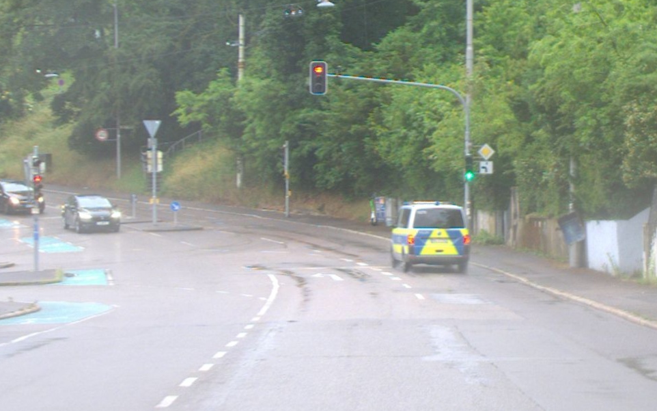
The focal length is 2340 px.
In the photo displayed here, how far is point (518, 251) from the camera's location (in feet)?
248

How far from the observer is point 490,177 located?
252 ft

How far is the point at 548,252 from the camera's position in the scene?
248ft

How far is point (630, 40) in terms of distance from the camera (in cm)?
5812

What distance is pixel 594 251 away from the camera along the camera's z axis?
218 ft

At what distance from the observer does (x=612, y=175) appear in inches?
2470

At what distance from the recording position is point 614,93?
61.6 meters

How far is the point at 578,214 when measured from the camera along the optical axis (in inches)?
2805

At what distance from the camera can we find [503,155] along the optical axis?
76.8m

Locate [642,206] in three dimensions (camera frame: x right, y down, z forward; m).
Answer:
(8.13, 0.01, 60.77)
